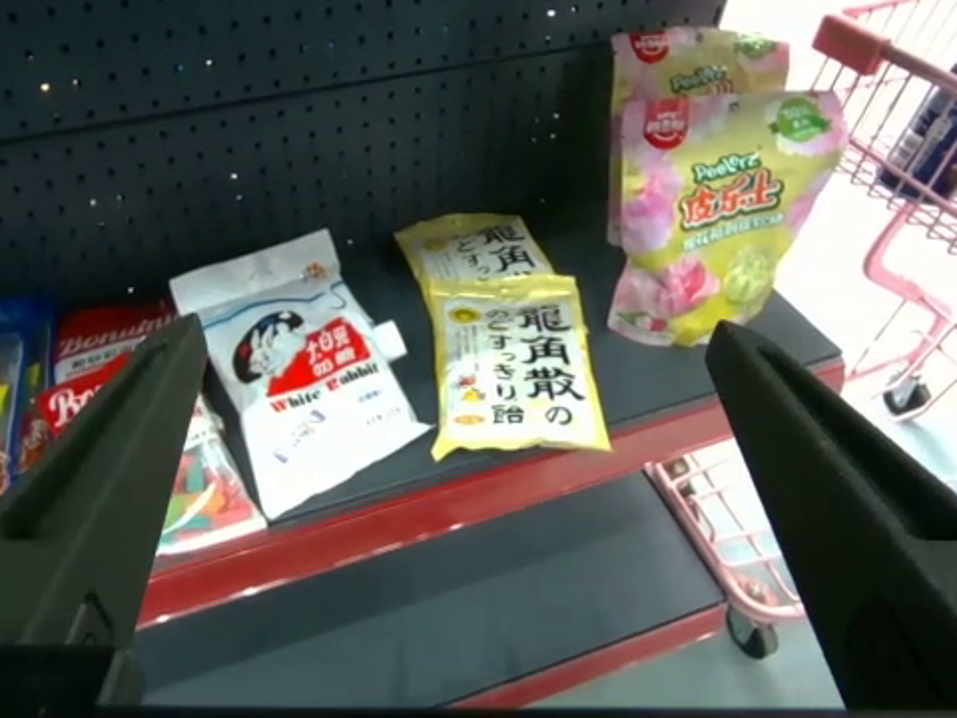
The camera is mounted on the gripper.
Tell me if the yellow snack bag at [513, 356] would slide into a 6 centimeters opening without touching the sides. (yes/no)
No.
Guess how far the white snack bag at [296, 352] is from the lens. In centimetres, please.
Around 50.3 centimeters.
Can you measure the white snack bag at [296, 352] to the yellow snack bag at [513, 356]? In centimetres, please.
Around 17.2 centimeters.
